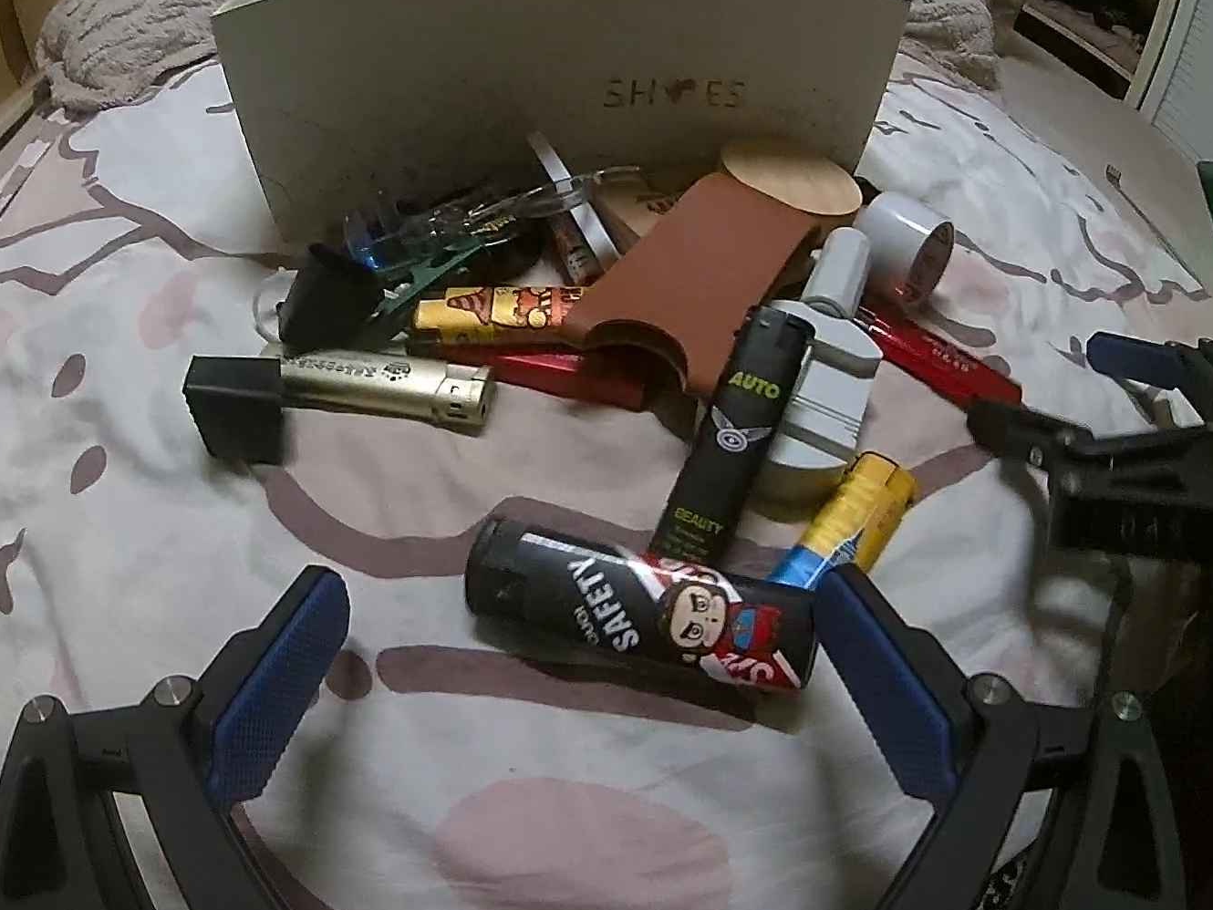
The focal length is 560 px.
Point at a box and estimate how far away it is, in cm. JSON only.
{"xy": [397, 59], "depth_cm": 17.1}
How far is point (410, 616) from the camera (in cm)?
12.4
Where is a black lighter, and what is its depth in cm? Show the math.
Pixel: (756, 384)
Opposite edges: (699, 424), (767, 452)
Size in the image = √((767 − 699)² + (452 − 424)²) = 74 px
True size ≈ 1.8 cm
Distance from the camera = focal length × true size / size in the image = 560 × 1.8 / 74 = 13.6 cm
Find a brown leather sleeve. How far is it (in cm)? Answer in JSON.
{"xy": [675, 297], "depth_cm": 15.7}
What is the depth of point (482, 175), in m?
0.224
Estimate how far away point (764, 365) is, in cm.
13.7
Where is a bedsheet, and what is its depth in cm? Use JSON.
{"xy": [462, 804], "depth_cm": 9.7}
